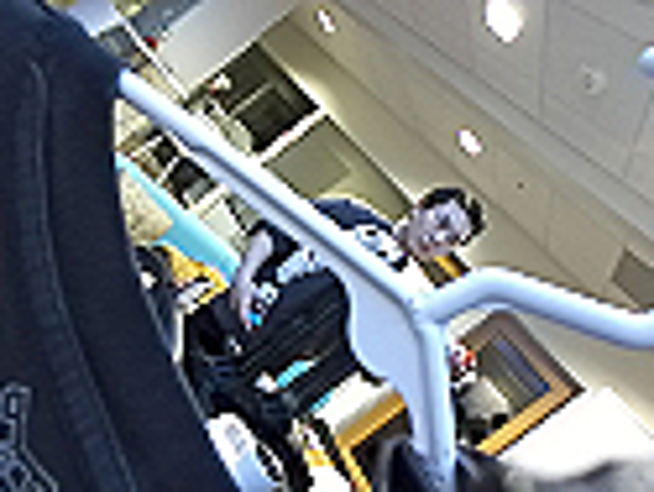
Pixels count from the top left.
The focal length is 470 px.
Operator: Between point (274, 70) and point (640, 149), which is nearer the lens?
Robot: point (640, 149)
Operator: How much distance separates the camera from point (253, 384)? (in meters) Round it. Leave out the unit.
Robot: 1.3
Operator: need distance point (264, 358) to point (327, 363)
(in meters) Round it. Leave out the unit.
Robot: 0.2
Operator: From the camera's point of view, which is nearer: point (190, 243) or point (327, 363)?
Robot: point (327, 363)
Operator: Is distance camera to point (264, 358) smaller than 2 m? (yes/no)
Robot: Yes
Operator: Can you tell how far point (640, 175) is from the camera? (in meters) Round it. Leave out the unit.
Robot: 2.5
